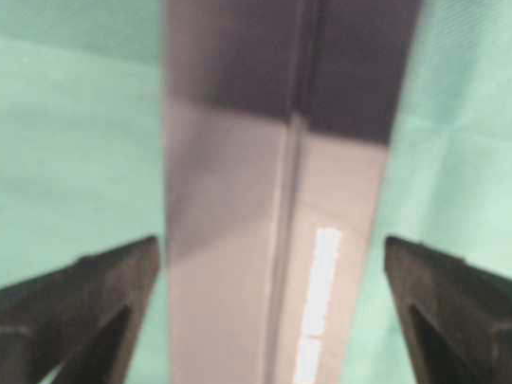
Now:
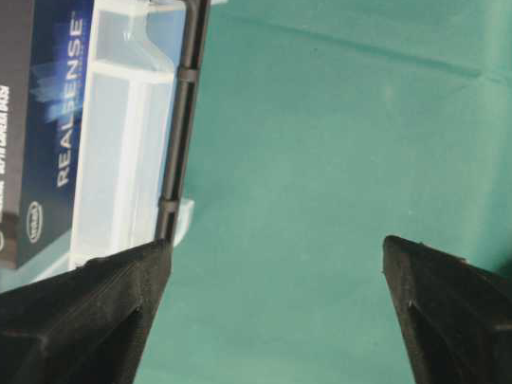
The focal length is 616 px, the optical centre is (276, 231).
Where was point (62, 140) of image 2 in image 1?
out of view
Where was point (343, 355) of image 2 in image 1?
out of view
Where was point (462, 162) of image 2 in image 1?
out of view
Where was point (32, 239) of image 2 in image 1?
out of view
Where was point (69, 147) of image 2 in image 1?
out of view
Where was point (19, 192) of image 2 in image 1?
out of view
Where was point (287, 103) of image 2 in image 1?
out of view
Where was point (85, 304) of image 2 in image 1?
on the gripper
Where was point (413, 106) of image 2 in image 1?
out of view
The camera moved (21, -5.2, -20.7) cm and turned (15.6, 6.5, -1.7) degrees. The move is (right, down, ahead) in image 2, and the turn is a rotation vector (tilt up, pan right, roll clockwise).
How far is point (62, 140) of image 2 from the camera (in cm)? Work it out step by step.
Same point in image 1: out of view, so can't triangulate
Estimated depth ≈ 29.1 cm
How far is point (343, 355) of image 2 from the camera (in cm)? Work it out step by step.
Same point in image 1: out of view, so can't triangulate
Estimated depth ≈ 41.0 cm
